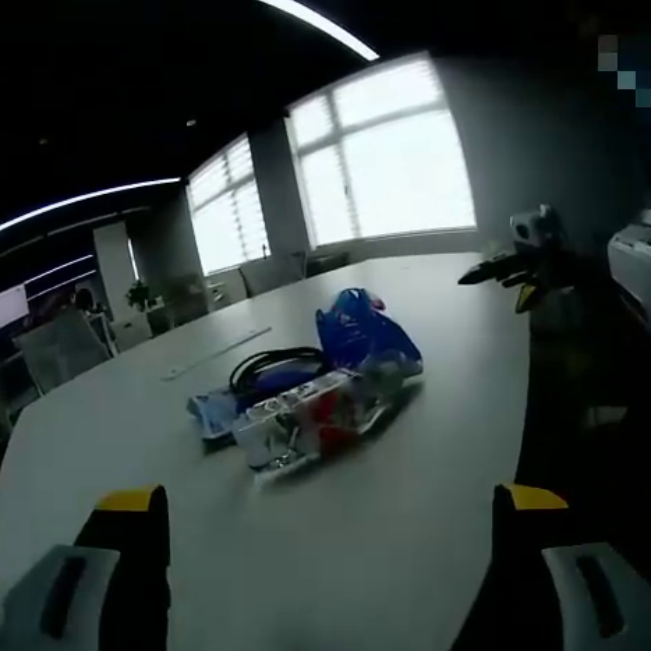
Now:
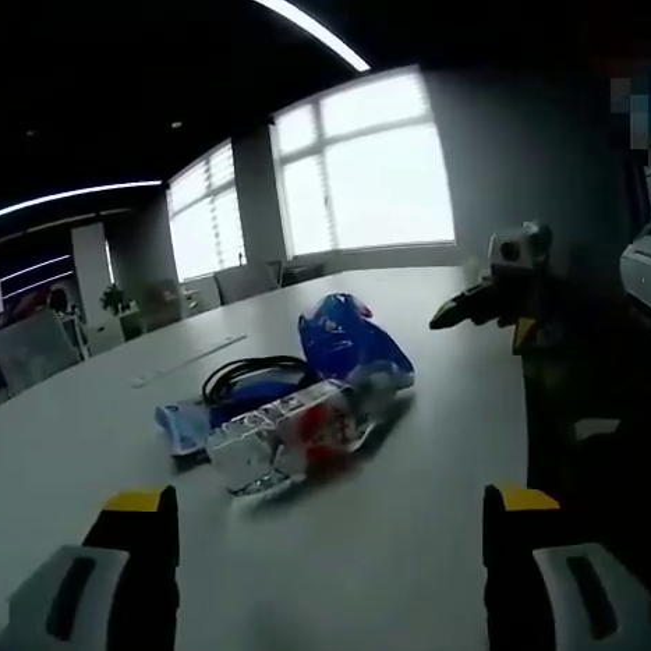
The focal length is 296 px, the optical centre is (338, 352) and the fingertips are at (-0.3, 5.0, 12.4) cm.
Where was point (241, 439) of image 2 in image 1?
[262, 423]
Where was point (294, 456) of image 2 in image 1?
[309, 437]
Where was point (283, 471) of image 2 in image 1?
[299, 450]
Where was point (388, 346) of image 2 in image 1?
[397, 337]
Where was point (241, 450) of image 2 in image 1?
[261, 433]
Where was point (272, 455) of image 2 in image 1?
[288, 436]
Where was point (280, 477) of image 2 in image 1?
[297, 455]
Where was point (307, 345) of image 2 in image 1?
[323, 337]
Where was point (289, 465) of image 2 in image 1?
[304, 445]
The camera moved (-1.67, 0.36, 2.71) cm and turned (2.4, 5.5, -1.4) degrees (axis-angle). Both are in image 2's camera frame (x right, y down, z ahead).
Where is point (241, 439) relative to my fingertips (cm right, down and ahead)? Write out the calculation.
Match in image 1: (262, 423)
Lens distortion: too large to triangulate
Estimated depth ≈ 19.2 cm
Right of the camera ≈ -6.7 cm
Down from the camera ≈ 6.1 cm
Offset = (right, down, depth) − fingertips = (-6.7, 6.1, 19.2) − (-0.3, 5.0, 12.4) = (-6.4, 1.1, 6.8) cm
Would the fingertips close on that exact spot? no
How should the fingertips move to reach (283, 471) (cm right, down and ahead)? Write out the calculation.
Match in image 1: (299, 450)
Lens distortion: too large to triangulate
Estimated depth ≈ 20.3 cm
Right of the camera ≈ -4.0 cm
Down from the camera ≈ 8.8 cm
Offset = (right, down, depth) − fingertips = (-4.0, 8.8, 20.3) − (-0.3, 5.0, 12.4) = (-3.7, 3.8, 7.9) cm
Would the fingertips close on that exact spot? no
